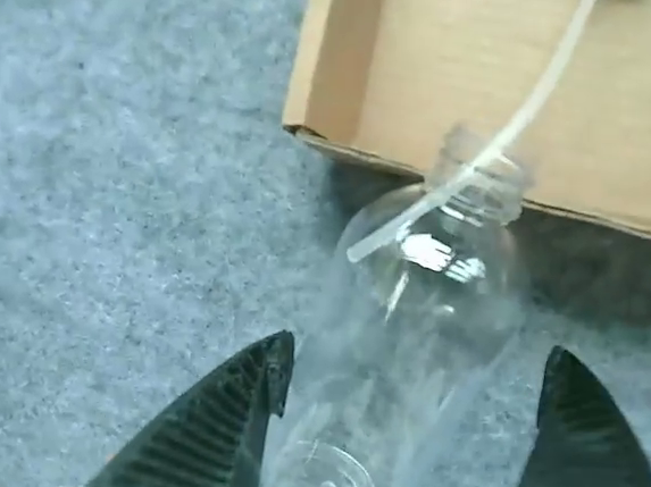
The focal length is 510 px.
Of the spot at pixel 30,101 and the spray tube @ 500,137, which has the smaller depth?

Looks like the spray tube @ 500,137.

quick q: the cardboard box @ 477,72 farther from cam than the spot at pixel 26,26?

No

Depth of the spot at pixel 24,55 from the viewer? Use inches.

I'd estimate 7.2 inches.

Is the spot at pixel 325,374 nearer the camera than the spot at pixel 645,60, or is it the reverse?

The spot at pixel 645,60.

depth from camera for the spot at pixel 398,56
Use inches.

That's 5.8 inches.

